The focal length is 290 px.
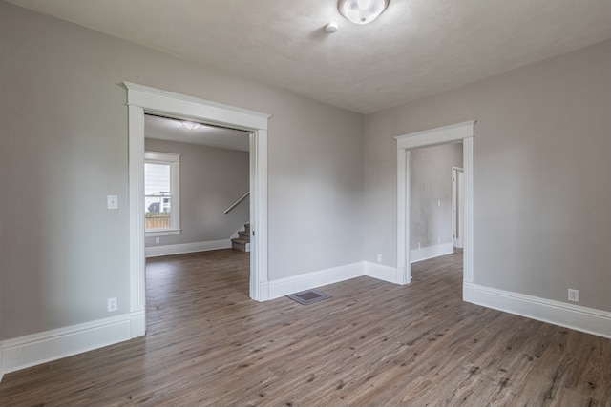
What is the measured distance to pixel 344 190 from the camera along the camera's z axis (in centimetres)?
452

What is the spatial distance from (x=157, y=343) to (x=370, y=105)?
4010 millimetres

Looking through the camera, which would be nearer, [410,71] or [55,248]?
[55,248]

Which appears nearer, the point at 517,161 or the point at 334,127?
the point at 517,161

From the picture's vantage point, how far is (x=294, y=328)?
2871 mm

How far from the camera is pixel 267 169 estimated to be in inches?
142

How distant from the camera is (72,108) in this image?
2375 millimetres

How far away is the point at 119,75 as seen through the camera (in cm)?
260

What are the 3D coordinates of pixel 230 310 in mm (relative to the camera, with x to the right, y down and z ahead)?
(-875, 1249, 3332)

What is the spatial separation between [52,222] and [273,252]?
2.19m

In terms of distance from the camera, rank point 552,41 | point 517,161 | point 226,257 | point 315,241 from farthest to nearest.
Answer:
point 226,257, point 315,241, point 517,161, point 552,41

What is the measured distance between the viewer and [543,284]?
3.02 m

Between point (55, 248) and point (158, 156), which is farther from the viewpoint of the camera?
point (158, 156)

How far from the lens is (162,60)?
9.28 ft

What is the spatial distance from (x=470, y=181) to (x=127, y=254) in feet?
12.7

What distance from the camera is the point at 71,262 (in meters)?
2.38

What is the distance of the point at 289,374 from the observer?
2129 millimetres

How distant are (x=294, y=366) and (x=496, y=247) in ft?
8.87

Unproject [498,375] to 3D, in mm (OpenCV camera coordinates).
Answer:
(1427, 1268, 2105)

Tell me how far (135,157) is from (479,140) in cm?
381

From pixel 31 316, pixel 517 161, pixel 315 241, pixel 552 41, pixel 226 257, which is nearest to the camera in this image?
pixel 31 316

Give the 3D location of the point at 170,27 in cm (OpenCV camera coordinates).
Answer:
(-115, -150, 242)

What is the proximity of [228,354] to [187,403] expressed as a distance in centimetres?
60
